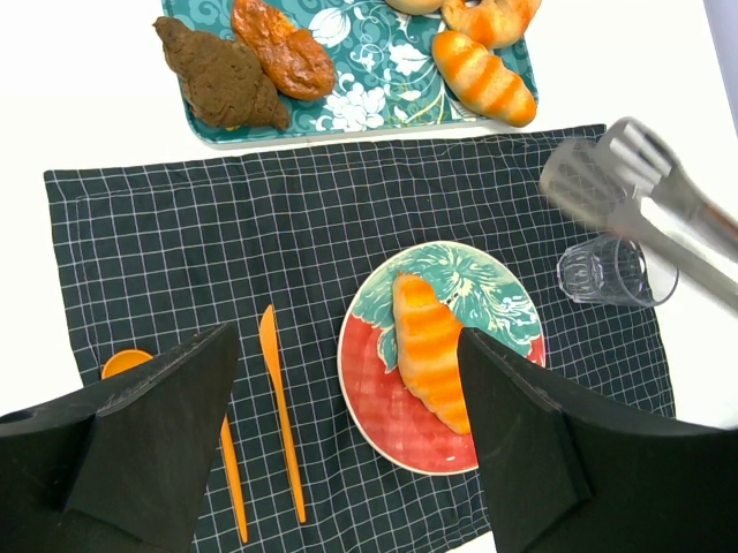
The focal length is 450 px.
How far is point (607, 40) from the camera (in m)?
0.569
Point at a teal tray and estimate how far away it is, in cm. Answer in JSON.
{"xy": [390, 86], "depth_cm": 45.8}
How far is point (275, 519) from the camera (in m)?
0.381
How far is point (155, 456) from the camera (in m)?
0.085
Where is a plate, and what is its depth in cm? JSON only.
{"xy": [486, 296], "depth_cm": 45.6}
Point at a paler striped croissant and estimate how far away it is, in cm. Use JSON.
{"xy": [427, 327], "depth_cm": 39.2}
